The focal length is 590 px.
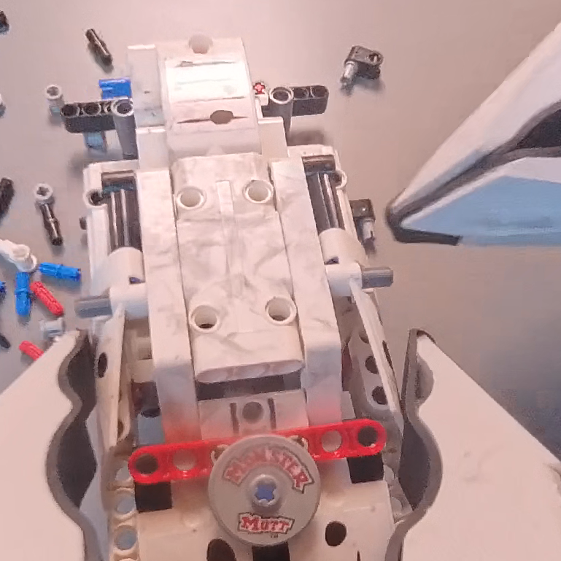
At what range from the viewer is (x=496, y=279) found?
23.7 centimetres

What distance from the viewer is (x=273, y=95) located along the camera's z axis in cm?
22.9

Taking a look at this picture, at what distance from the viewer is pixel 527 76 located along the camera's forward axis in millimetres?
143

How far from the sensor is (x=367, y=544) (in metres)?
0.12

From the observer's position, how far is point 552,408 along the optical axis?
0.700 feet

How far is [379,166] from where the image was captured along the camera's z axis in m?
0.26
